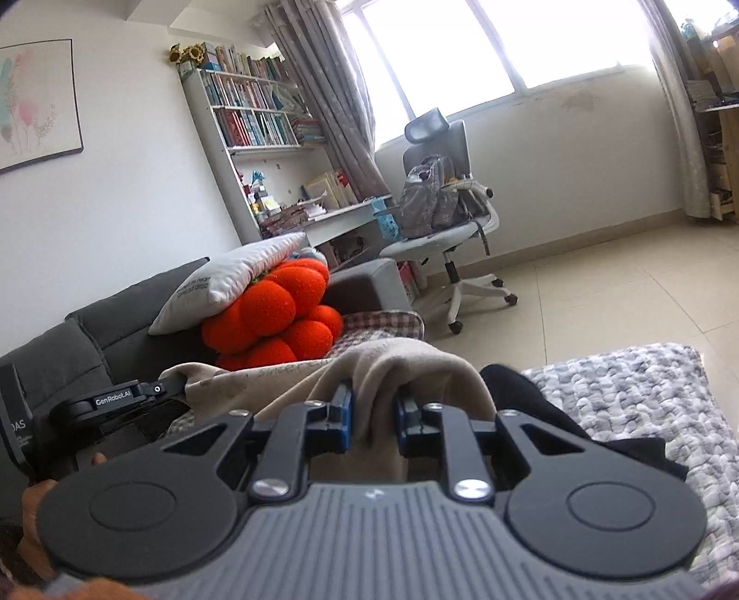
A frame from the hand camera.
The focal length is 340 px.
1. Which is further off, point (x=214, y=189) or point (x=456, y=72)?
point (x=456, y=72)
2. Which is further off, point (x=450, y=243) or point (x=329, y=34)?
point (x=329, y=34)
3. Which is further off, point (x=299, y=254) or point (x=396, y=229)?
point (x=396, y=229)
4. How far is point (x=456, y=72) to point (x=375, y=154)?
0.84 metres
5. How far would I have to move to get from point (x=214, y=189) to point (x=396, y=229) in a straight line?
1.10 metres
